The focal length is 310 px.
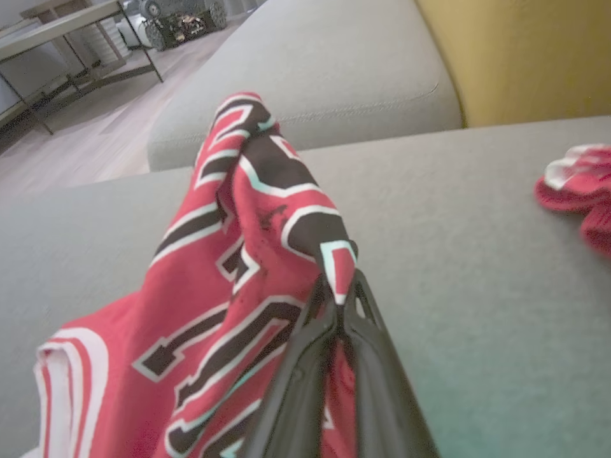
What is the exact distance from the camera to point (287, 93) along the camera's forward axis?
53.5 cm

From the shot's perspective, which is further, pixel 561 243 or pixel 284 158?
pixel 561 243

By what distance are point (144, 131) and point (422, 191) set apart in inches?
66.00

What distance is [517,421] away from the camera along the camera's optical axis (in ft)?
0.399

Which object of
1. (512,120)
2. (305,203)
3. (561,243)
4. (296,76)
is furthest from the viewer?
(296,76)

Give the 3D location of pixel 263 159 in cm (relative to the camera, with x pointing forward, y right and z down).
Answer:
(10.2, -1.3, -2.2)

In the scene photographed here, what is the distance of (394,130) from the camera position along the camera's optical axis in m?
0.482

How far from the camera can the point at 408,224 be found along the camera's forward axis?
0.718ft

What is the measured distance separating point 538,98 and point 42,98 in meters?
2.956

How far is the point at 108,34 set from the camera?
2796 millimetres

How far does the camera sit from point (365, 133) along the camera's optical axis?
1.612 feet

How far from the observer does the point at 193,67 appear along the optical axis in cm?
225.7

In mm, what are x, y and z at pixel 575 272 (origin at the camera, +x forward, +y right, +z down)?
(161, 154, 24)

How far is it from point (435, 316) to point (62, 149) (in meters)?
2.109

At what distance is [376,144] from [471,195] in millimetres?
129

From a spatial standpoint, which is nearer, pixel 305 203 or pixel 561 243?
pixel 305 203

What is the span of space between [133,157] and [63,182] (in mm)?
314

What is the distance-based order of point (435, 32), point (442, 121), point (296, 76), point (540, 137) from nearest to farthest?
point (540, 137) < point (442, 121) < point (296, 76) < point (435, 32)

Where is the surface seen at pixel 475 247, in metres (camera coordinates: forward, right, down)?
(0.189, 0.108, 0.012)

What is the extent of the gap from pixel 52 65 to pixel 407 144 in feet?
9.593

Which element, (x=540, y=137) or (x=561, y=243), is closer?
(x=561, y=243)

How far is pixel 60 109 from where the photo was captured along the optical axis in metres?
2.352

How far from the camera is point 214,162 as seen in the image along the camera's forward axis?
0.104 meters
